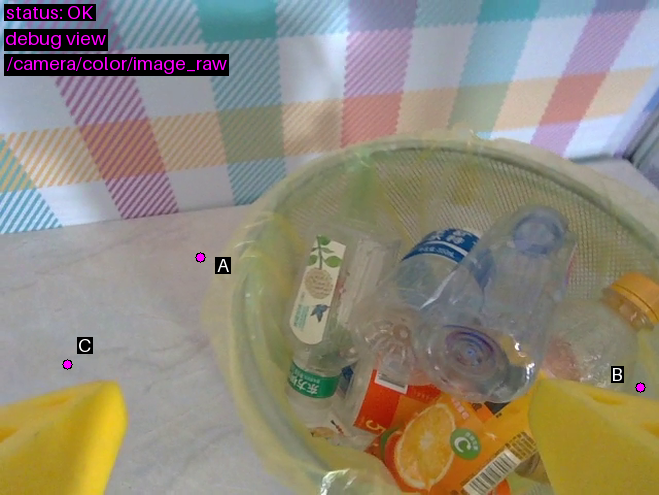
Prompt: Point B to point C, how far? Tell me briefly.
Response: About 548 mm.

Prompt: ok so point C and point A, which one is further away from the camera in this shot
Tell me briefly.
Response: Point A is further.

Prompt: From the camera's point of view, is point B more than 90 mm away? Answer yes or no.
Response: Yes

